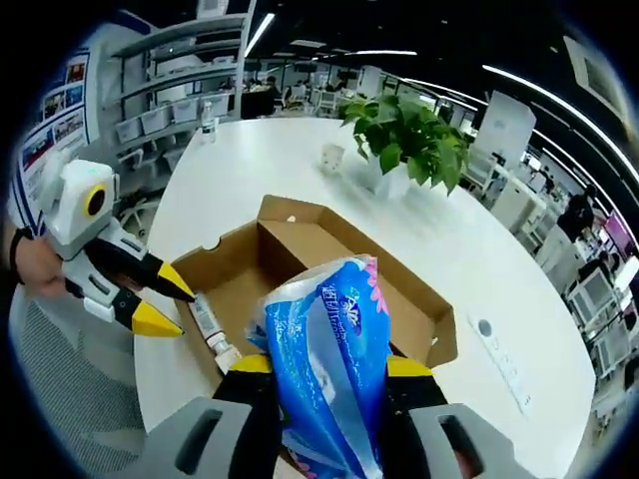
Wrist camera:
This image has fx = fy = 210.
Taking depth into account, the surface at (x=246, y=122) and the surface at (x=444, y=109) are 549.3 centimetres apart.
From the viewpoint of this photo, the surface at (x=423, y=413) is 4.9 centimetres away.
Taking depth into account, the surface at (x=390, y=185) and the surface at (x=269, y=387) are 57.5 centimetres apart.
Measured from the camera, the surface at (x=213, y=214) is 42.5 centimetres away.
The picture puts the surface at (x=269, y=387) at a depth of 6.6 centimetres.
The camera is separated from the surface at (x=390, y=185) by 54.7 centimetres.
